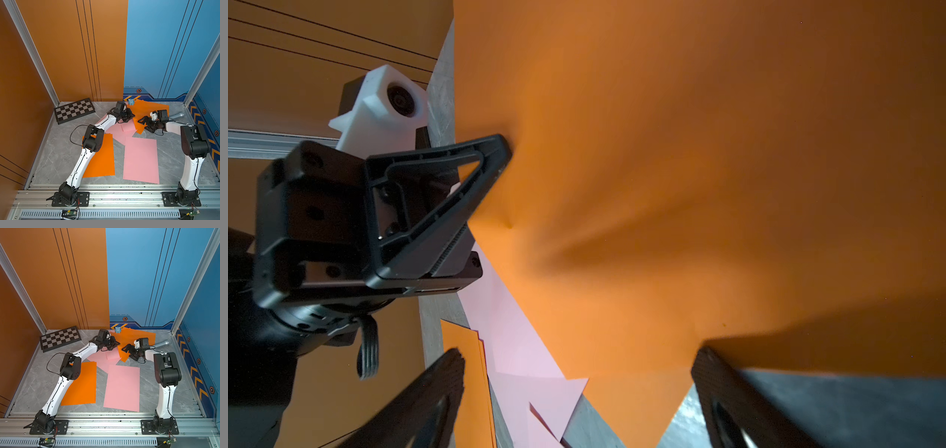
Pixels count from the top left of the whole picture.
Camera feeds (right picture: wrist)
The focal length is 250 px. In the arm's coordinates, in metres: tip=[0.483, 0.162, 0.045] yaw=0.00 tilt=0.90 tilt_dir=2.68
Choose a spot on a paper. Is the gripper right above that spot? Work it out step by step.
Paper: pixel (694, 155)
Going straight down, the gripper lands at: (640, 327)
Offset right in the image ≈ 0.023 m
Offset up in the image ≈ 0.072 m
Image right, in the arm's axes = (cos(yaw), sin(yaw)) = (cos(0.00), sin(0.00)) = (1.000, 0.000)
Image up, in the arm's axes = (-sin(yaw), cos(yaw)) = (0.000, 1.000)
Move = offset right × image right + offset up × image up = 0.023 × (1.000, 0.000) + 0.072 × (0.000, 1.000) = (0.023, 0.072) m
Goal = tip + move = (0.483, 0.162) + (0.023, 0.072) = (0.506, 0.234) m
Distance to move = √(0.023² + 0.072²) = 0.076 m
Lined up (within 0.02 m)? 0.076 ≥ 0.02, so no
